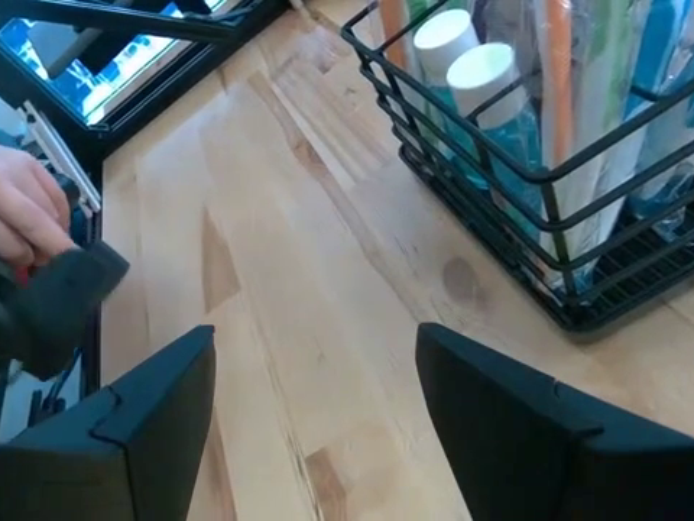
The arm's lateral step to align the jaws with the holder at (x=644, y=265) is 12 cm to the right.
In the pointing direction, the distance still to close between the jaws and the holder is 6 cm.
